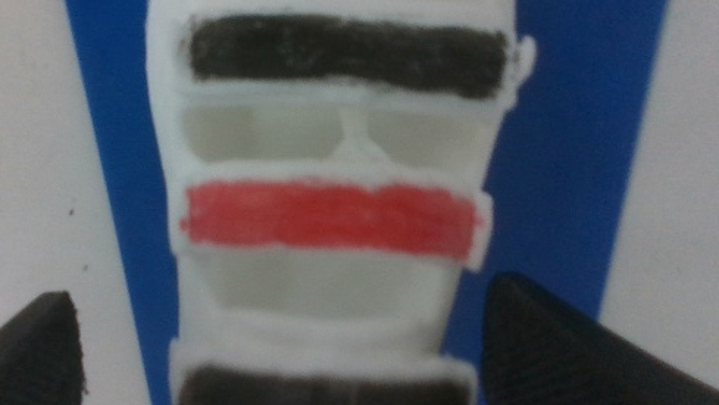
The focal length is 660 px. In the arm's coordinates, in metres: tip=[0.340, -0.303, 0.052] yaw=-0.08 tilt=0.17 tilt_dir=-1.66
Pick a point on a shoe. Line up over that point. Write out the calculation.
Shoe: pixel (334, 218)
Going straight down, the gripper lands at: (291, 267)
Offset right in the image ≈ 0.005 m
Offset up in the image ≈ 0.037 m
Image right, in the arm's axes = (cos(yaw), sin(yaw)) = (cos(-0.08), sin(-0.08)) = (0.997, -0.080)
Image up, in the arm's axes = (-sin(yaw), cos(yaw)) = (0.080, 0.997)
Move = offset right · image right + offset up · image up = 0.005 · (0.997, -0.080) + 0.037 · (0.080, 0.997) = (0.008, 0.036) m
Goal = tip + move = (0.340, -0.303) + (0.008, 0.036) = (0.348, -0.267) m
Distance to move = √(0.008² + 0.036²) = 0.037 m
Already lined up (within 0.02 m)? 0.037 ≥ 0.02, so no
